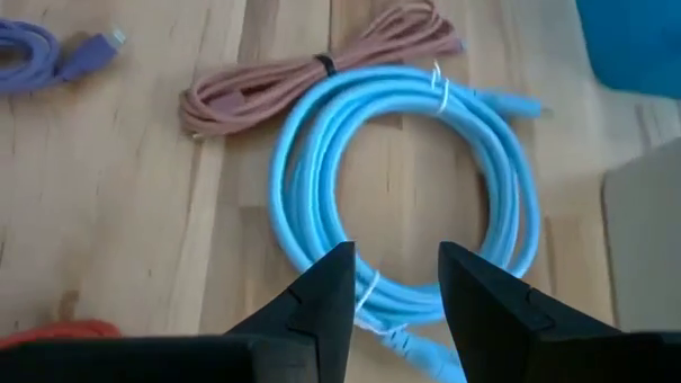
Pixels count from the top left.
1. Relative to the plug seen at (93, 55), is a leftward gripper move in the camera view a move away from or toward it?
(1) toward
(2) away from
1
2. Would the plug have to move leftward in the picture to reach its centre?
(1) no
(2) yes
1
